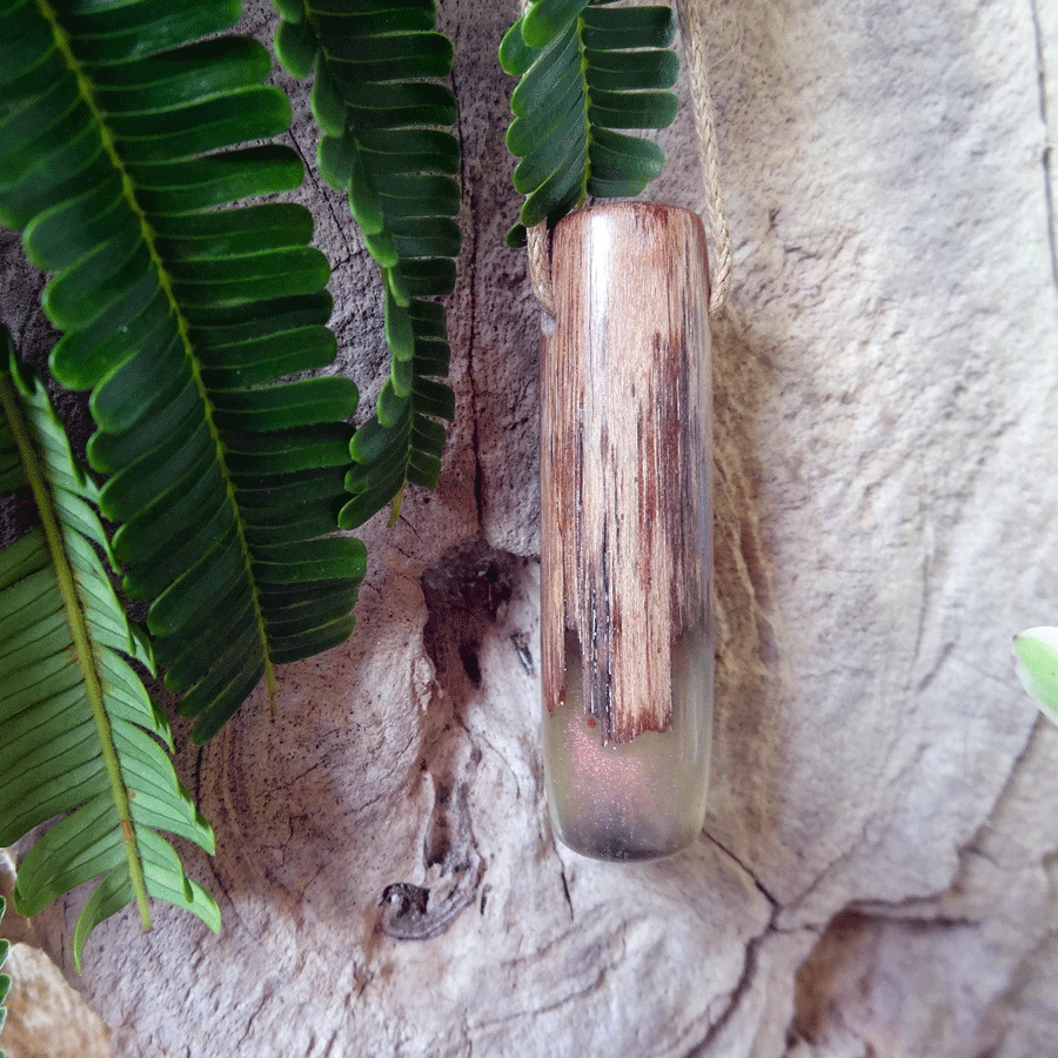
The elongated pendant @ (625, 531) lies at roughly 80 millimeters from the camera.
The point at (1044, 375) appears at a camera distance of 86 millimeters.
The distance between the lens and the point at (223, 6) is 64 millimeters.
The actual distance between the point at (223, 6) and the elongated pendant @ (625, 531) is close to 44 millimeters.
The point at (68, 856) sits 80 millimeters from the camera.
